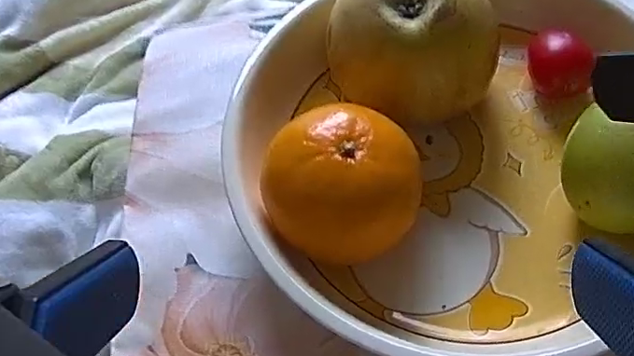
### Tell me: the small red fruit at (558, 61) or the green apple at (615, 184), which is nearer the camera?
The green apple

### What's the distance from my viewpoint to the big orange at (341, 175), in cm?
22.9 cm

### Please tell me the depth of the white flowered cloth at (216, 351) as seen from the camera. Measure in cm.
23.9 cm

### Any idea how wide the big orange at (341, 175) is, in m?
0.055 m

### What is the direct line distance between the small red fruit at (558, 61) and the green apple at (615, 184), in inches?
3.0 in

